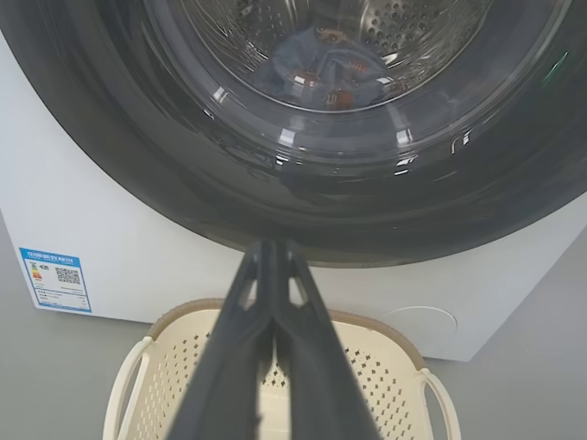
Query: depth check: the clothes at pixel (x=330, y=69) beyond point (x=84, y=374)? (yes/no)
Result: no
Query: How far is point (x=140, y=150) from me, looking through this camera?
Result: 31 centimeters
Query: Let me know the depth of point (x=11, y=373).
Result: 48 centimeters
